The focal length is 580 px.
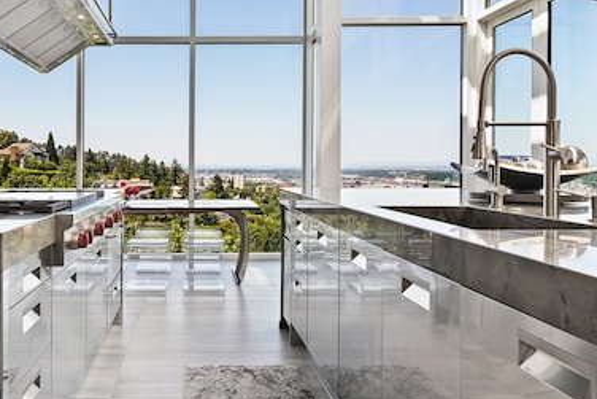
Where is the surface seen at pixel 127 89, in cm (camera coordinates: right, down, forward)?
(-185, -119, 603)

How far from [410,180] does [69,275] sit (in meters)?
4.55

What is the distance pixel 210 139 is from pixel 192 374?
3726mm

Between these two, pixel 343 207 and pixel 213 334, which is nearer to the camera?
pixel 343 207

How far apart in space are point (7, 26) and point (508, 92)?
14.5 feet

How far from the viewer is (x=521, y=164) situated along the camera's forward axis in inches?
92.6

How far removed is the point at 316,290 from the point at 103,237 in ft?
3.70

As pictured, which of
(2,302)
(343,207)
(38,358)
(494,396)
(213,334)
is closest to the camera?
(494,396)

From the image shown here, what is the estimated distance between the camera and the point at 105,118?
6007 mm

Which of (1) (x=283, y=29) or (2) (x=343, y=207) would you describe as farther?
(1) (x=283, y=29)

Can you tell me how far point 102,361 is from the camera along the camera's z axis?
295cm

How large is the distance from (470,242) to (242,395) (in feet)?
5.77

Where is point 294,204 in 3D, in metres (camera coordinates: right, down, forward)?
(-0.03, 0.03, 3.33)

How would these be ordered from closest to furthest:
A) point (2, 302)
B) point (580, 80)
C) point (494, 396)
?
point (494, 396) → point (2, 302) → point (580, 80)

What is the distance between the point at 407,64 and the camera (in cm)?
601

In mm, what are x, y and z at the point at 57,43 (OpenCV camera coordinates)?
(-1374, -891, 3122)

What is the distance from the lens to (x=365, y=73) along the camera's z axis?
19.5ft

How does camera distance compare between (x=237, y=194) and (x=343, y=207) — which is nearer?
(x=343, y=207)

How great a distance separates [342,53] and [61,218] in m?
4.45

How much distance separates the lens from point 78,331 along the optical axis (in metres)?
2.23

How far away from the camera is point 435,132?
610 centimetres

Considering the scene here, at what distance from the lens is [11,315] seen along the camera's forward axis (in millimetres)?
1368

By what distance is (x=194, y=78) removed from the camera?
20.1 feet
